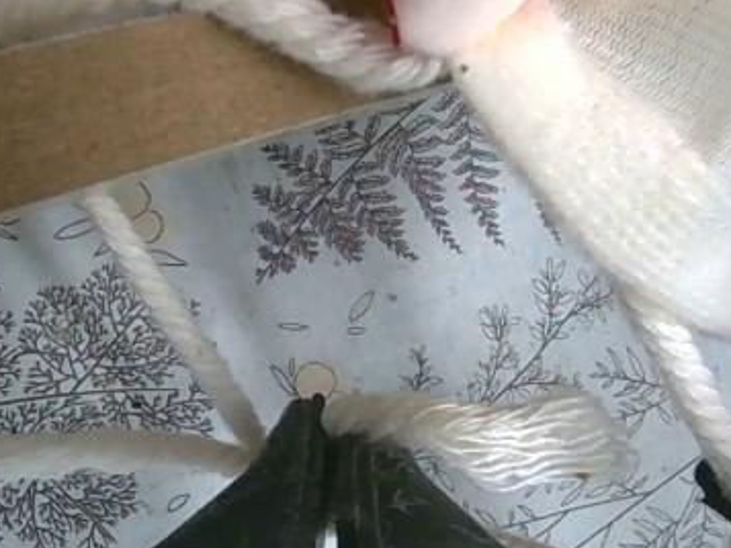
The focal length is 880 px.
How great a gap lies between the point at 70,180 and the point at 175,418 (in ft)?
0.33

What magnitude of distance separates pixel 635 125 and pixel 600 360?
143 mm

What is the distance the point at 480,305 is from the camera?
225 mm

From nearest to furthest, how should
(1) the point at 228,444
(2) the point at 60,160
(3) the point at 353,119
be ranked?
(2) the point at 60,160
(1) the point at 228,444
(3) the point at 353,119

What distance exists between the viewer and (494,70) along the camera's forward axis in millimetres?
100

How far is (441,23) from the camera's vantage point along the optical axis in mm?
96

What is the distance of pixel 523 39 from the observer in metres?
0.10

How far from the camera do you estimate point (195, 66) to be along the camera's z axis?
0.337 feet

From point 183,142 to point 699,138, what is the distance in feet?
0.20

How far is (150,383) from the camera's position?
0.19 meters

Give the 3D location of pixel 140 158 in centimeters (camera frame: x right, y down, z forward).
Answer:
(-2.6, -1.3, 10.3)

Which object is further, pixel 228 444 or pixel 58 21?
pixel 228 444

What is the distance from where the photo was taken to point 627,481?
23.5 cm

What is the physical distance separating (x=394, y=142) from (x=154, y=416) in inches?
3.50

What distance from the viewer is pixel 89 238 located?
0.19m

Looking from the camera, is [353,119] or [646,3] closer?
[646,3]

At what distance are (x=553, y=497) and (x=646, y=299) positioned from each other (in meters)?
0.13

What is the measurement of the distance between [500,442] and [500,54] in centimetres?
4.8

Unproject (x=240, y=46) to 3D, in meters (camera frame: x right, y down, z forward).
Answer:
(-0.015, -0.027, 0.104)

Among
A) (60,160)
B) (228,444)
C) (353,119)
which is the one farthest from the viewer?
(353,119)

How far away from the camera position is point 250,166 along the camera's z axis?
0.677ft

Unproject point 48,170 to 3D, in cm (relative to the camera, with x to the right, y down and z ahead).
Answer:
(-3.6, -1.2, 9.9)
